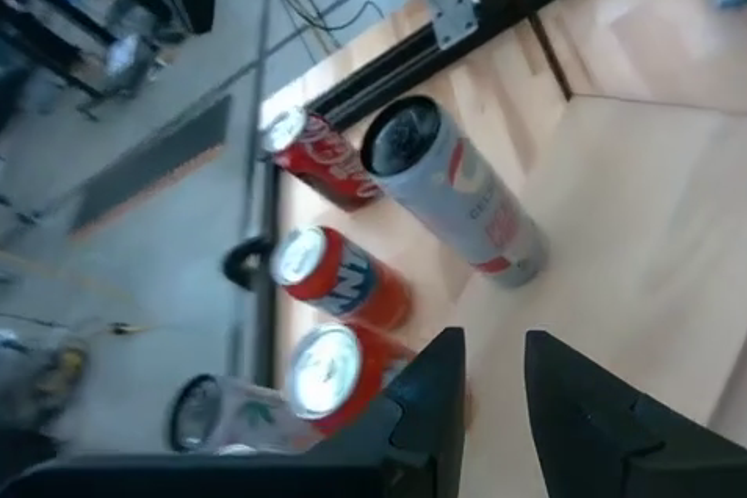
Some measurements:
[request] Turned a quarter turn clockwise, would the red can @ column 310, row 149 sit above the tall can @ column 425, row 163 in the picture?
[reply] yes
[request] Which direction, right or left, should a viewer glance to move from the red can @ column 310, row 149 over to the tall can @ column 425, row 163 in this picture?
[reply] right
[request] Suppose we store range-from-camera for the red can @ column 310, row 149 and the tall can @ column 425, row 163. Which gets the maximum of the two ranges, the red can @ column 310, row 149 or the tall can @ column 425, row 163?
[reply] the red can
